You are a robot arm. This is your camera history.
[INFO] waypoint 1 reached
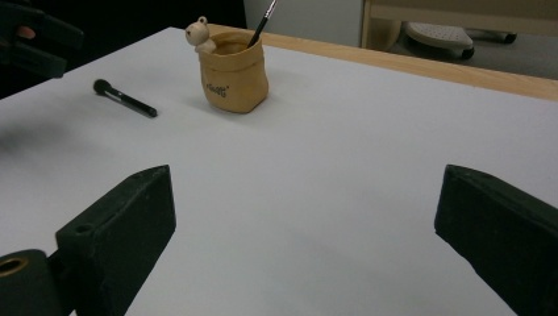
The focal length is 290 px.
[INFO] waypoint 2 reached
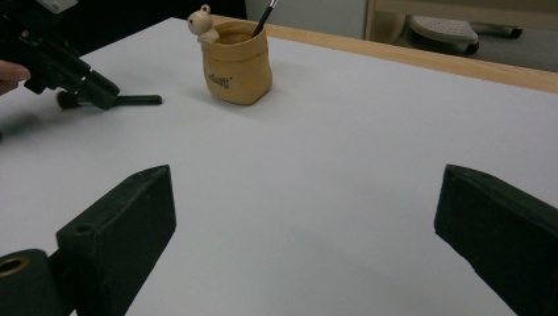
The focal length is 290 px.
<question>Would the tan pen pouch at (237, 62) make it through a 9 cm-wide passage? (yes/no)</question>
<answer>yes</answer>
